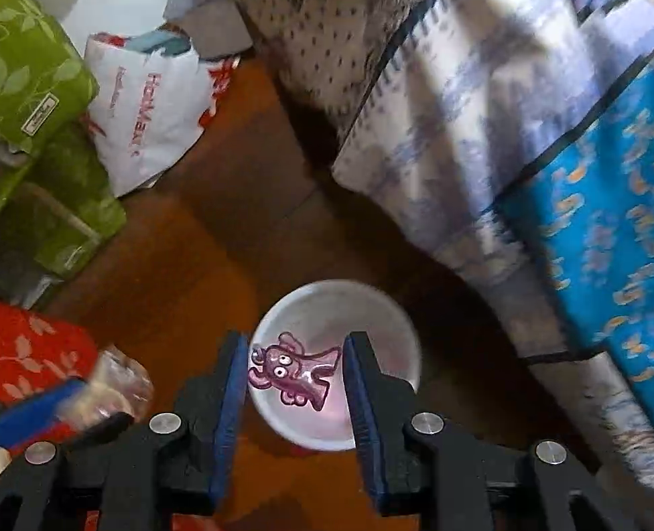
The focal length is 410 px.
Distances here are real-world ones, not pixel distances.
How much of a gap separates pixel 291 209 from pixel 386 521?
0.533 meters

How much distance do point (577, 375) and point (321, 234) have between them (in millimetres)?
500

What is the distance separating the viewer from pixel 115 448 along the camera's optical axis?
6.9cm

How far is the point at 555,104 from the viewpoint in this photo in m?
0.189

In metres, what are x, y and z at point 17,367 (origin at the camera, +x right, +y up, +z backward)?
(-0.414, -0.146, -0.434)

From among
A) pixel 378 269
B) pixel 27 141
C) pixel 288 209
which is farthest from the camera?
pixel 288 209

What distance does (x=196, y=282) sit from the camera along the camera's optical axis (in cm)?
69.5

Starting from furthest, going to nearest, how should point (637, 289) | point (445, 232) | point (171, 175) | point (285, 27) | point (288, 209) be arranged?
point (171, 175)
point (288, 209)
point (285, 27)
point (445, 232)
point (637, 289)

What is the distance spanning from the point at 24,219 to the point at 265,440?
1.800 feet

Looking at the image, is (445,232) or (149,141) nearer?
(445,232)

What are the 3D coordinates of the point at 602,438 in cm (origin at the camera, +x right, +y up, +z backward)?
(20.6, -12.9, -23.7)

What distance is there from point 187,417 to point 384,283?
1.864 ft

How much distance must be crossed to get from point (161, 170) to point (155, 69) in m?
0.208

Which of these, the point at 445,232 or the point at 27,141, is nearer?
the point at 445,232

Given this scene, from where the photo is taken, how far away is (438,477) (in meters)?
0.066

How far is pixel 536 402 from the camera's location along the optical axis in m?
0.538

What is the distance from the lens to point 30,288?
0.710 meters

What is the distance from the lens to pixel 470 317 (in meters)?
0.598

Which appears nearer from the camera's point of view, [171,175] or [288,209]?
[288,209]

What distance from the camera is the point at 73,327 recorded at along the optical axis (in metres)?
0.649

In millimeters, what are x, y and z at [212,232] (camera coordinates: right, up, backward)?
(-203, 58, -718)

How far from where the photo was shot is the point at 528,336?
10.83 inches

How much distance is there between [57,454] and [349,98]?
0.278 metres
